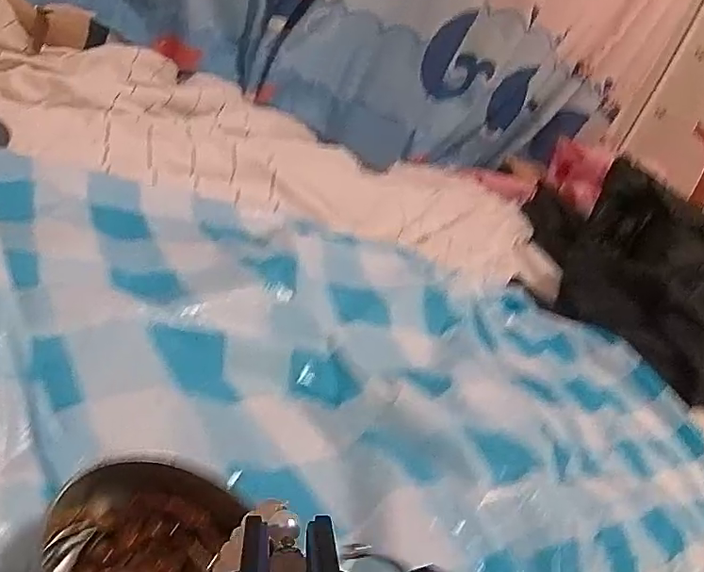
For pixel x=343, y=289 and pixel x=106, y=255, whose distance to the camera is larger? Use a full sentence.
Comparing pixel x=106, y=255 and pixel x=343, y=289, the more distant object is pixel x=343, y=289.

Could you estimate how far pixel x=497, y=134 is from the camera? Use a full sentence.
The depth of pixel x=497, y=134 is 135.0 cm.

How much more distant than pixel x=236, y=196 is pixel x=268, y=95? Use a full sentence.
The additional distance from the camera to pixel x=268, y=95, beyond pixel x=236, y=196, is 32.8 cm.

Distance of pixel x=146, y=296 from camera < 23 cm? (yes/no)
No

